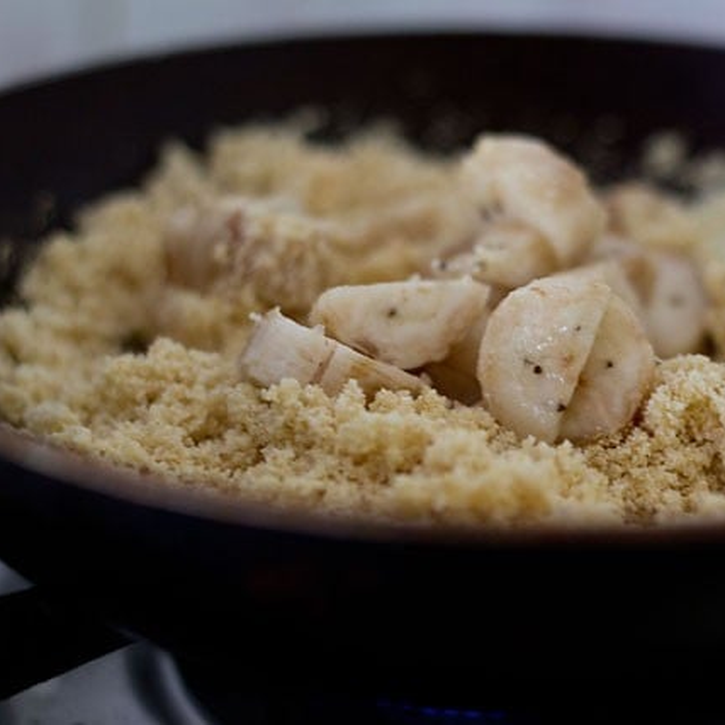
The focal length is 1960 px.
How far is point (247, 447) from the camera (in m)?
0.349
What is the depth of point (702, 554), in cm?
27.6
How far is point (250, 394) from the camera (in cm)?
35.7
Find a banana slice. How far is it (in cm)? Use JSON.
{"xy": [314, 359], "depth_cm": 35.2}
